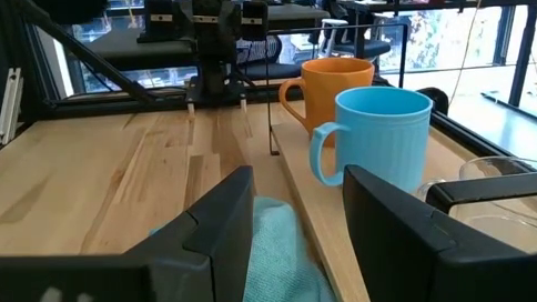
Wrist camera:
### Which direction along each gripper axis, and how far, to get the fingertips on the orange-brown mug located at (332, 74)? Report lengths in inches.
It's 2.6 in right, 1.9 in down and 12.8 in forward in the gripper's frame.

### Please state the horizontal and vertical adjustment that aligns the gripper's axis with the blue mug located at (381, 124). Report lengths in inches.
To line the gripper up with the blue mug located at (381, 124) in its own frame, it should move 3.2 in right and 2.1 in down.

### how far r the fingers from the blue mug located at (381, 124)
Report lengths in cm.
I estimate 20.4 cm.

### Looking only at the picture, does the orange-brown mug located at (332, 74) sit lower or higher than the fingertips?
The orange-brown mug located at (332, 74) is higher in the picture.

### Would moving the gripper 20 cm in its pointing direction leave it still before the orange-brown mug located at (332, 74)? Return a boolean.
true

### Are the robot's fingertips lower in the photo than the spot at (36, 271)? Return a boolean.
False.

